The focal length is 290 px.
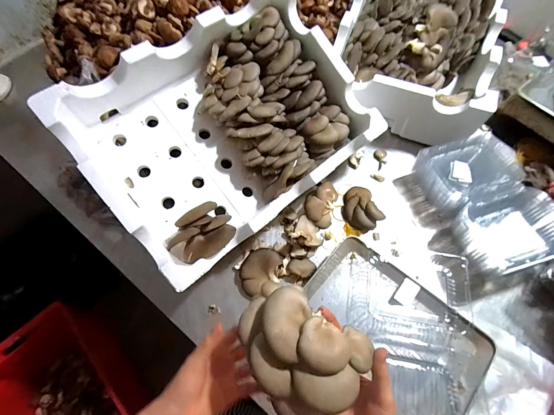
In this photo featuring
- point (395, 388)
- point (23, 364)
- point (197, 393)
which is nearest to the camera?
point (197, 393)

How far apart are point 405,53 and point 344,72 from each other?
0.832 ft

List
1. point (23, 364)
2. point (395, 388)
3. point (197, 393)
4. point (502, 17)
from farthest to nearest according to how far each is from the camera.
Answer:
point (23, 364), point (502, 17), point (395, 388), point (197, 393)

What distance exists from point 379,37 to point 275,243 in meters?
0.63

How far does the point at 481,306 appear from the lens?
615mm

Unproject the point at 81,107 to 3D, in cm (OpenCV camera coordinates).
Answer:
(-36.9, -18.8, 54.1)

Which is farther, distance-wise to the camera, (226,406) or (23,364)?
(23,364)

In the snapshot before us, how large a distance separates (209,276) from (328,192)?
35.2cm

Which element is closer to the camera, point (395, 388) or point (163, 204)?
point (395, 388)

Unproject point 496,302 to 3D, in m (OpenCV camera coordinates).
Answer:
(0.490, 0.212, 0.641)

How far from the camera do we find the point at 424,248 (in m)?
0.72

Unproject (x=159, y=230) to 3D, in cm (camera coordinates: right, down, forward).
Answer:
(-26.1, 5.0, 63.6)

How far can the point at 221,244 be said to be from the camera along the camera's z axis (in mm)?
580

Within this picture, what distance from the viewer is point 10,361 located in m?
1.01

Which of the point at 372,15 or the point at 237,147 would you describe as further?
the point at 372,15

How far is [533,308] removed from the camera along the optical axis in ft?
2.05

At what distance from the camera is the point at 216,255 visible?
0.57 meters

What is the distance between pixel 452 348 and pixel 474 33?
85.2cm

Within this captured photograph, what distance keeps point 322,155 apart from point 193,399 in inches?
21.18

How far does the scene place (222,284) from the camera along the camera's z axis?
2.152ft

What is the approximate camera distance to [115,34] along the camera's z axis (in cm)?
79.2

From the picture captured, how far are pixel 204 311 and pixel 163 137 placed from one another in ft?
1.34

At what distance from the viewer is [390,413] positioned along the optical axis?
1.079 feet
